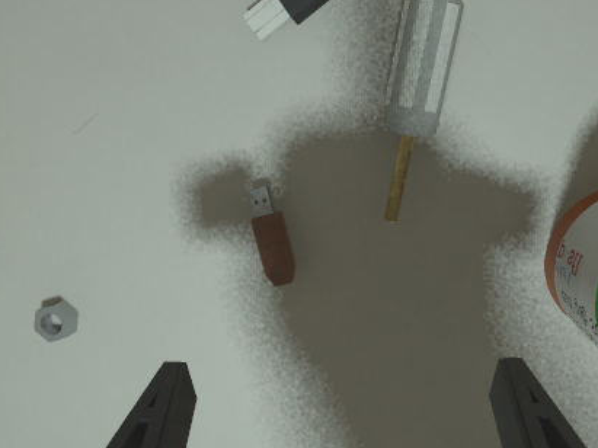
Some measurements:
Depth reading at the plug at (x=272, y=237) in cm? 23.1 cm
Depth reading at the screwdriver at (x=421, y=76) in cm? 20.3 cm
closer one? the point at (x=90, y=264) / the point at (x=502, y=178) the point at (x=502, y=178)
